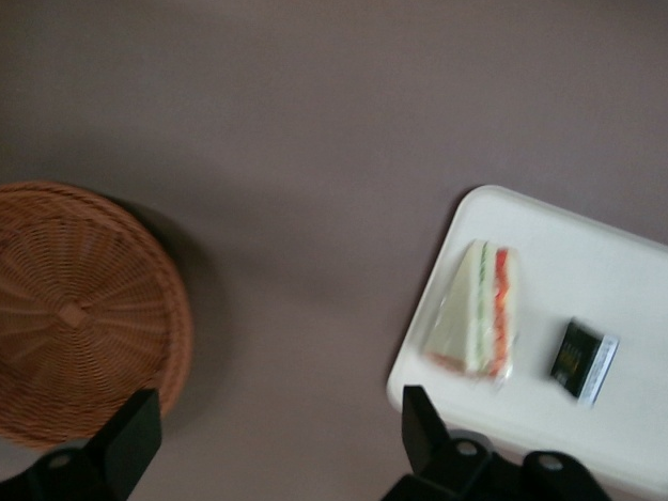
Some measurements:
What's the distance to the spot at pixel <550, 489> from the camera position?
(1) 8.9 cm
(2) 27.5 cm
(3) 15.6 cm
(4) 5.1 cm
1
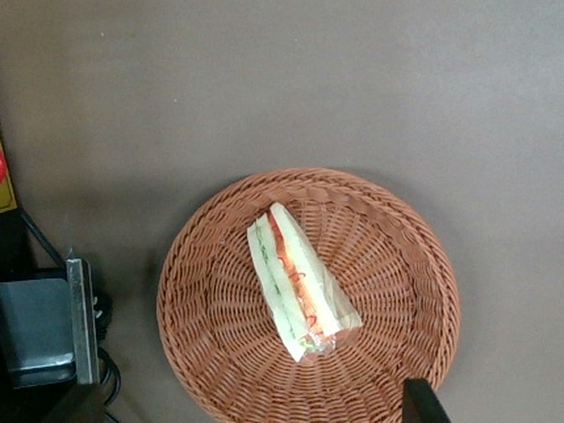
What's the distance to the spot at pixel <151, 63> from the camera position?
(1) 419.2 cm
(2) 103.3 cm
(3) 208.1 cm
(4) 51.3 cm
4
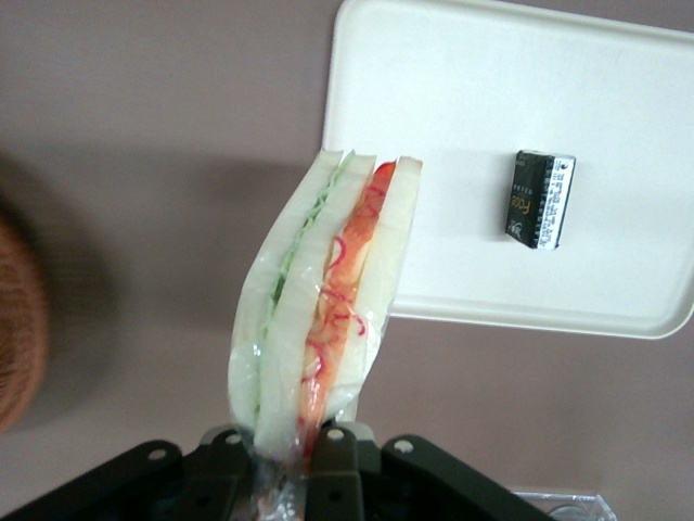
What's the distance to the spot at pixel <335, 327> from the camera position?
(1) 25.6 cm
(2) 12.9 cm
2
